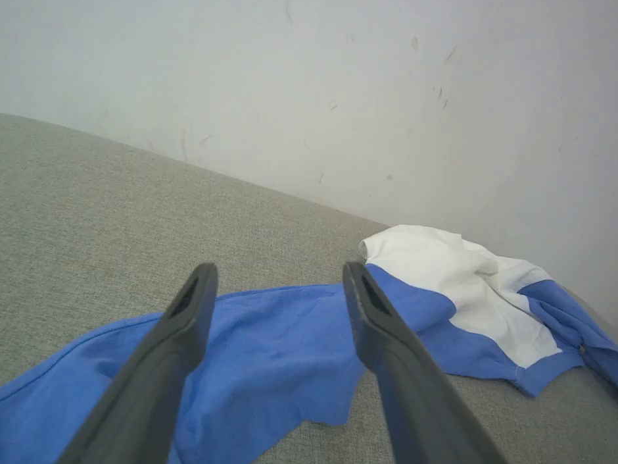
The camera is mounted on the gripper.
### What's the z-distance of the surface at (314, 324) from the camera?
24.9 cm, roughly.

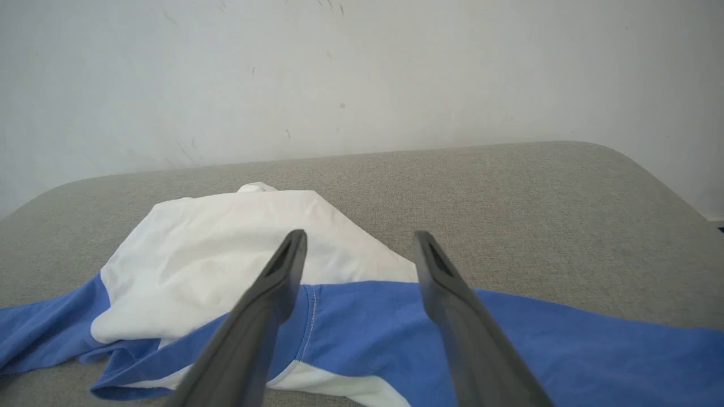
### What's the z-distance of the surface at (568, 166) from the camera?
35.4 cm, roughly.

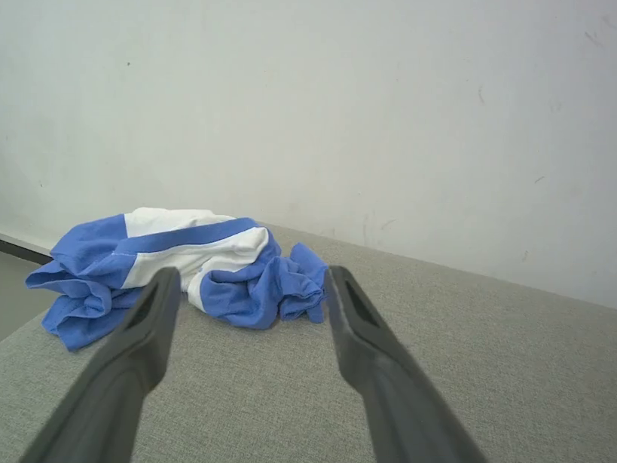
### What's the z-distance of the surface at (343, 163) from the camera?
68.5 cm, roughly.

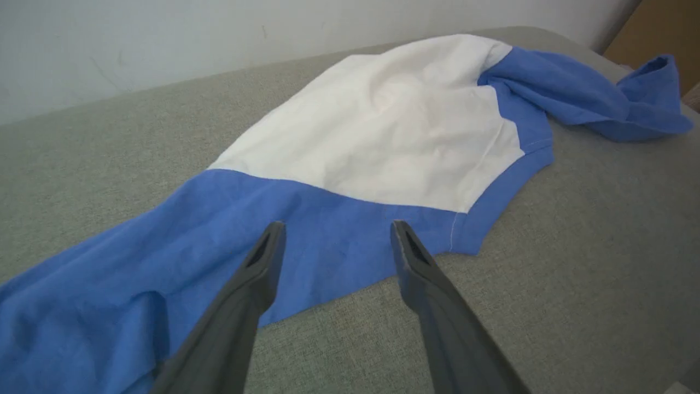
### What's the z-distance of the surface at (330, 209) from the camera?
20.2 cm, roughly.

